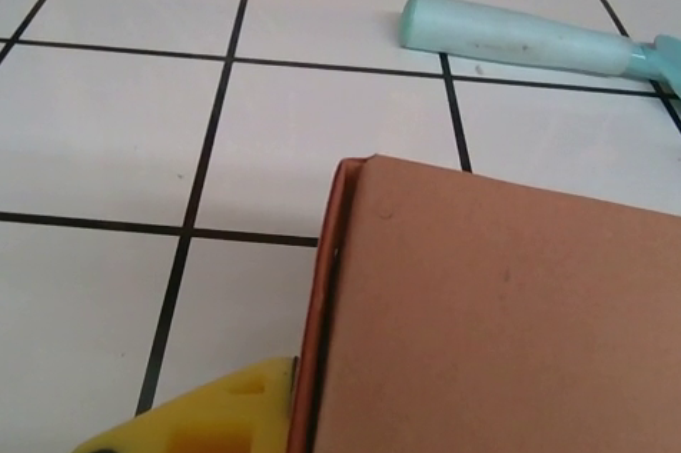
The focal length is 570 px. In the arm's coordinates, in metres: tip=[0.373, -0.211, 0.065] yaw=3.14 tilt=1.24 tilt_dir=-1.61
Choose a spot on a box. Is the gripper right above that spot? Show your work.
Box: at (524, 355)
Spot straight below the gripper: (312, 389)
Gap right in the image ≈ 0.025 m
Gap up in the image ≈ -0.006 m (measured in the arm's xy plane; from this camera angle, the point appears above the landing spot)
Image right, in the arm's axes = (cos(yaw), sin(yaw)) = (cos(3.14), sin(3.14)) = (-1.000, 0.002)
Image up, in the arm's axes = (-sin(yaw), cos(yaw)) = (-0.002, -1.000)
Move = gap right × image right + gap up × image up = 0.025 × (-1.000, 0.002) + (-0.006) × (-0.002, -1.000) = (-0.025, 0.006) m
Goal = tip + move = (0.373, -0.211) + (-0.025, 0.006) = (0.348, -0.205) m
Length of the move = √((-0.025)² + 0.006²) = 0.026 m
Lined up (within 0.02 m)? 0.026 ≥ 0.02, so no
